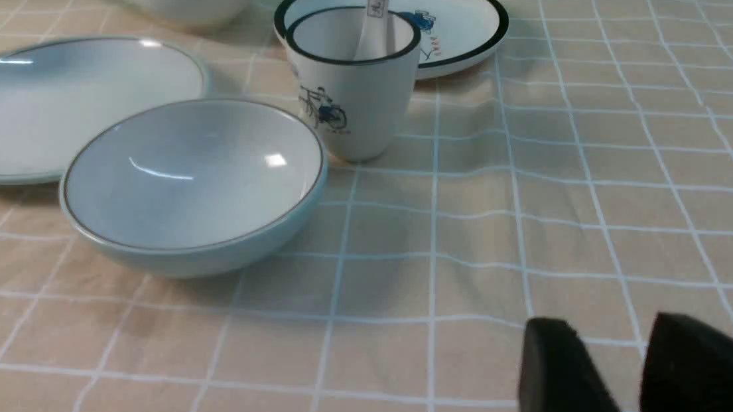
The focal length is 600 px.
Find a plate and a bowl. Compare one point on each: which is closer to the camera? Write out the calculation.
Plate: pixel (42, 97), depth: about 42.3 cm
Bowl: pixel (193, 185), depth: about 35.5 cm
Comparison: 35.5 < 42.3
Closer to the camera: bowl
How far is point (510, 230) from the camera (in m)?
0.331
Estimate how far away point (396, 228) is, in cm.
33.2
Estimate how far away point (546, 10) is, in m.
0.550
